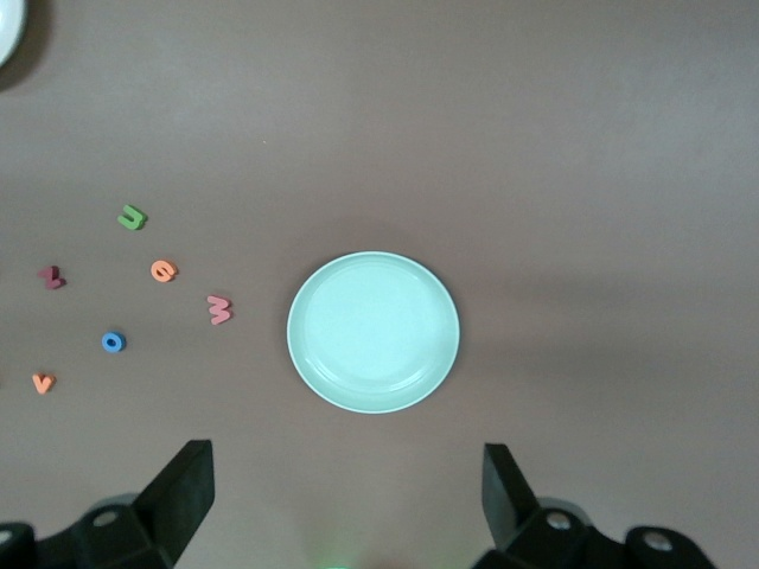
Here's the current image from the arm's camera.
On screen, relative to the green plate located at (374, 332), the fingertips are lower.
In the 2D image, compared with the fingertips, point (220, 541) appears lower.
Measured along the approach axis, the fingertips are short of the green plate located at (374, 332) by 387 mm.
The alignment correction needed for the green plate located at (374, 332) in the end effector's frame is 4 mm to the right and 41 mm down.
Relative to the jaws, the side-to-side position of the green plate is 4 mm to the right.
